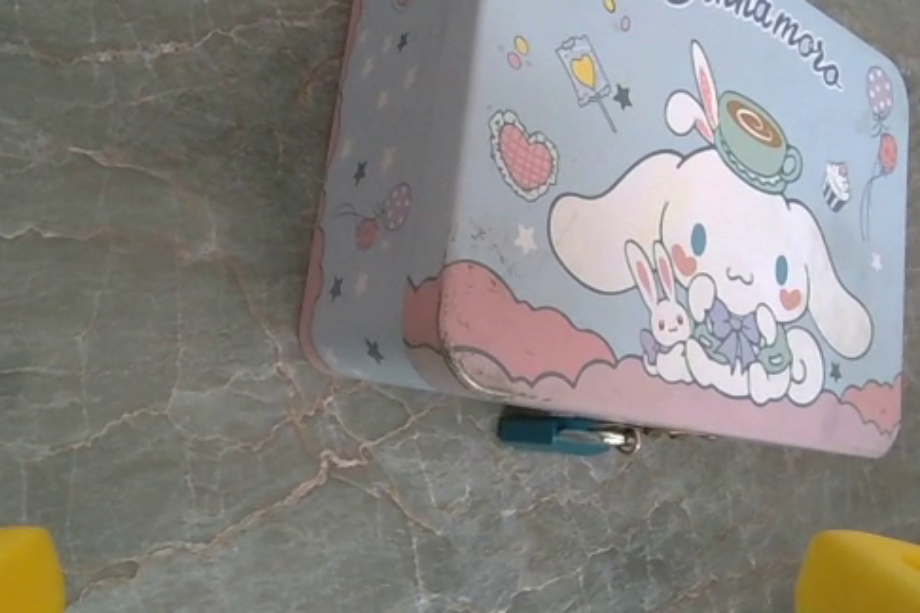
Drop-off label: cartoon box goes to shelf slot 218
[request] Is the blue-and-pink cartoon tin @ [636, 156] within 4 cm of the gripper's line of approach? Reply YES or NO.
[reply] NO
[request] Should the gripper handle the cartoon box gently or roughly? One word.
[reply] Gently
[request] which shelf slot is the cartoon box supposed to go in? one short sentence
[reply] It goes in shelf slot 218.
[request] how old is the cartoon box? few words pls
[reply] Can't tell from a photo.
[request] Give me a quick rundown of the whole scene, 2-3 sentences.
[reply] A pastel blue and pink box with a white long-eared cartoon character sits on a grey-green veined stone-look surface. A small teal padlock hangs at its lower edge. Two yellow gripper tips show at the bottom corners of the view.
